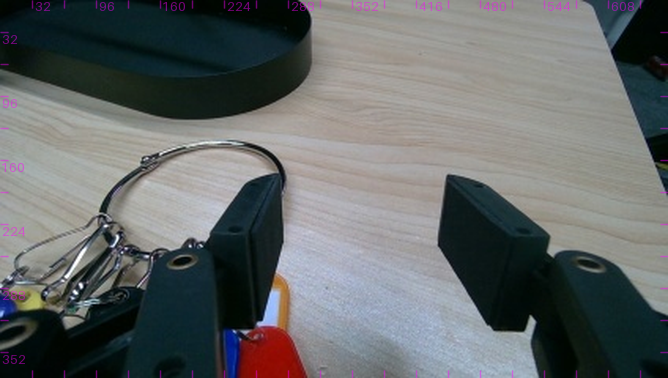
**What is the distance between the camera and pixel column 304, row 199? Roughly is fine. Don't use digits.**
Eighteen centimetres.

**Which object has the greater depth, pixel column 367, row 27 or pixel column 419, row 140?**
Pixel column 367, row 27.

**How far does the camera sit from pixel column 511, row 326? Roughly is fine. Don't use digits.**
Eight centimetres.

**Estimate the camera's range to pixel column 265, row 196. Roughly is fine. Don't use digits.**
Nine centimetres.

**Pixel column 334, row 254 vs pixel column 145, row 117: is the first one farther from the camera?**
No.

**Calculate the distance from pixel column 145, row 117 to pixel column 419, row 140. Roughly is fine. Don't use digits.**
Seventeen centimetres.

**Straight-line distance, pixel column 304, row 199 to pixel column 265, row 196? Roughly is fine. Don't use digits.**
Eight centimetres.

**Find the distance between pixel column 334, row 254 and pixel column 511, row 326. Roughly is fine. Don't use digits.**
Nine centimetres.

